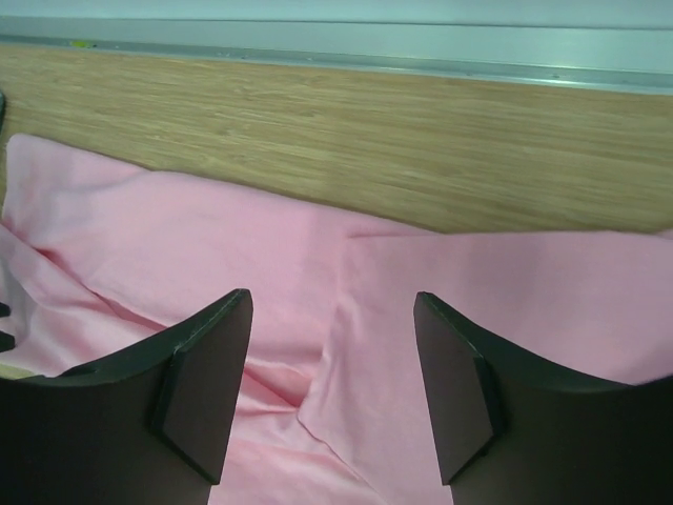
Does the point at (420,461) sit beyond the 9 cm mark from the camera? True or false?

True

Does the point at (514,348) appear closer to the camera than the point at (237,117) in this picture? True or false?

True

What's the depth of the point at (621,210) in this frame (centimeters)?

18.6 cm

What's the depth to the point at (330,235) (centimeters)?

25.1 cm

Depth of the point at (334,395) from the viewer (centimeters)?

24.2 cm

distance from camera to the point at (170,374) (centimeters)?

8.0 cm

